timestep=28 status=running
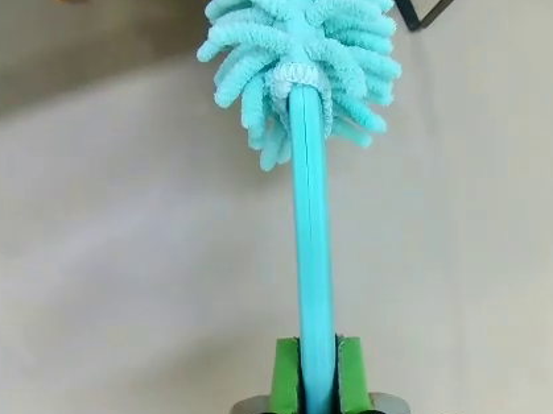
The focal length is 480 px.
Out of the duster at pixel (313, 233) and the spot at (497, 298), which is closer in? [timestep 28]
the duster at pixel (313, 233)
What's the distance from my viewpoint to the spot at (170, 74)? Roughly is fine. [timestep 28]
around 293 mm
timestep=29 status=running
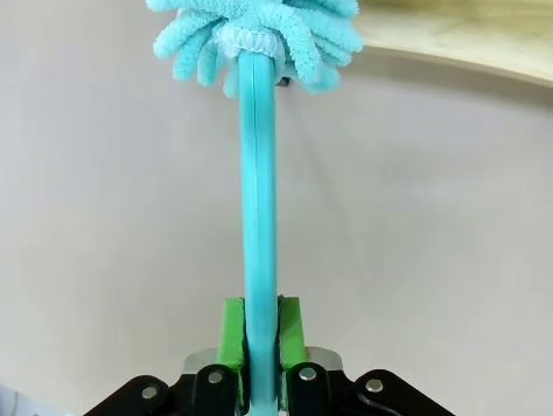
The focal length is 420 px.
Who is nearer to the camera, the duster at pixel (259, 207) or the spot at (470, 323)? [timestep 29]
the duster at pixel (259, 207)
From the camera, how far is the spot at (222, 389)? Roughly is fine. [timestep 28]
around 272 mm
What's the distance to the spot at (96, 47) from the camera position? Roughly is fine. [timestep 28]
around 287 mm
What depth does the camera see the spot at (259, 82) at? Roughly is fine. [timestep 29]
around 116 mm
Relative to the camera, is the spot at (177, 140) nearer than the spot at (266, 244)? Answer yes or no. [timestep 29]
no
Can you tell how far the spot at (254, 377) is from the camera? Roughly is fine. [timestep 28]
around 276 mm
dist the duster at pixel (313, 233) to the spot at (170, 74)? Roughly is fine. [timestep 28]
around 202 mm
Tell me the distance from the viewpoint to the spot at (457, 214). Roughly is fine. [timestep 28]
around 312 mm
